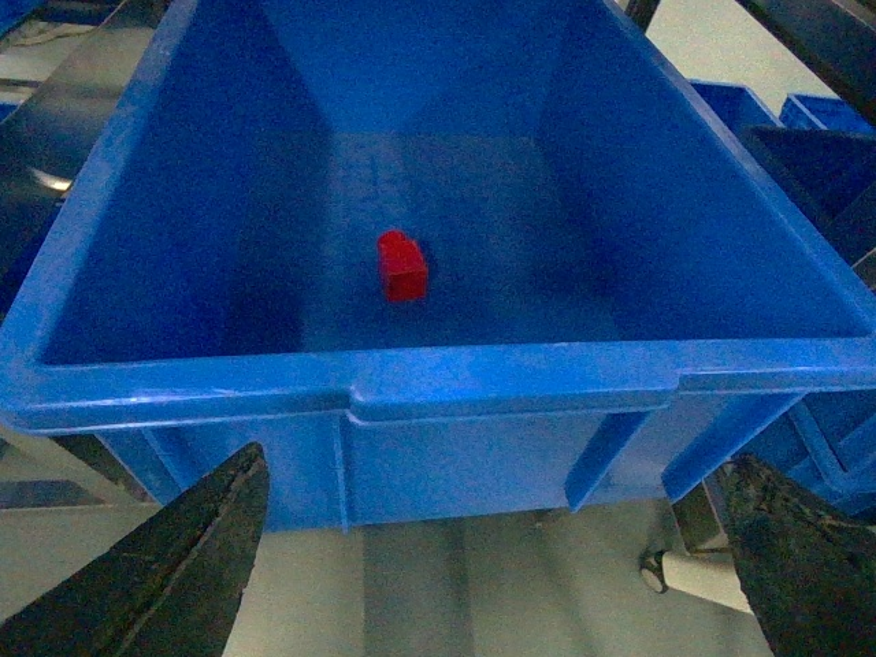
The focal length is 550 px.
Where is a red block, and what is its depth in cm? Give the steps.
Pixel: (403, 263)
Edges: (401, 231), (405, 301)
Size in the image = sqrt((405 - 401)^2 + (301 - 231)^2) = 70 px
Real size: about 5.7 cm
Distance from the camera = focal length * real size / size in the image = 550 * 5.7 / 70 = 44.8 cm
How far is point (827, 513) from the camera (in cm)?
8.0
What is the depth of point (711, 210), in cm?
32.8
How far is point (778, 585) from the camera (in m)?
0.08
